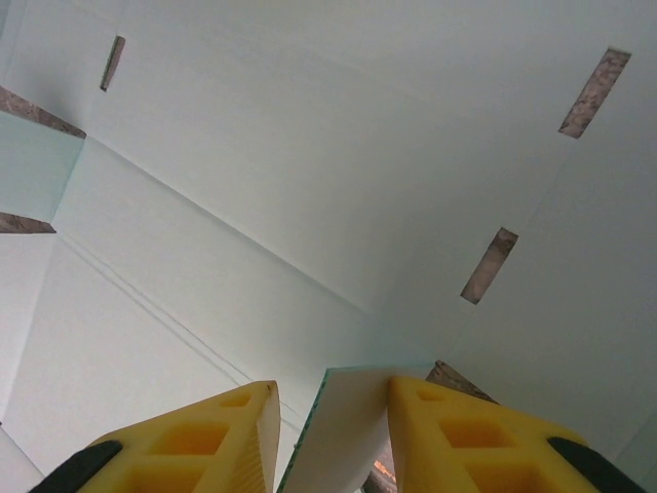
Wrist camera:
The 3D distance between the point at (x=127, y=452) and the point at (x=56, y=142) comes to 13.2 centimeters.
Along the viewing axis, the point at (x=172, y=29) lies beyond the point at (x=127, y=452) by 7.3 centimeters.
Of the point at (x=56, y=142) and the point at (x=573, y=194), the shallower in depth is the point at (x=573, y=194).
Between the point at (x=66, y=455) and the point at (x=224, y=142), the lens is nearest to the point at (x=224, y=142).
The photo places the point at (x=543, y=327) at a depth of 9.7 centimeters.
